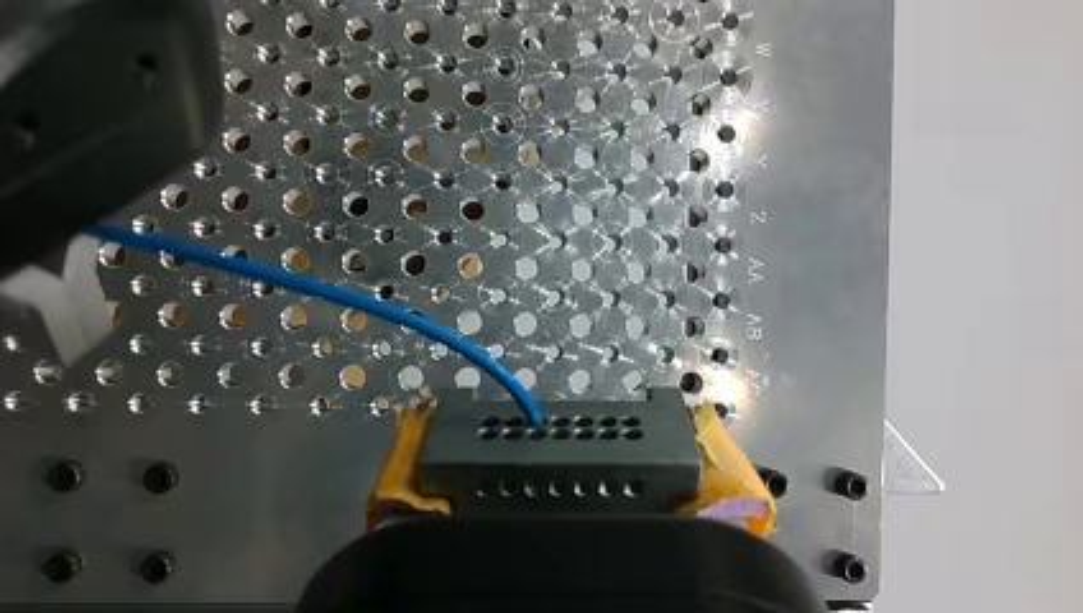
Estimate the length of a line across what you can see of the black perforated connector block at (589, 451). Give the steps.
Real size ≈ 3.8 cm
Endpoints: (424, 453), (695, 450)
Apparent size = √((695 − 424)² + (453 − 450)²) = 271 px
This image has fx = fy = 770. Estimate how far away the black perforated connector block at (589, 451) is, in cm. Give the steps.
Distance from the camera = focal length × real size / apparent size = 770 × 3.8 / 271 = 10.8 cm
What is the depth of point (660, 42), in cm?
27.5
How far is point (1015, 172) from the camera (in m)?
0.30
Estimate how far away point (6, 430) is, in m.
0.26
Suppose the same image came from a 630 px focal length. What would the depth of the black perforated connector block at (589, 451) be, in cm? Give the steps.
Distance from the camera = focal length × real size / apparent size = 630 × 3.8 / 271 = 8.8 cm
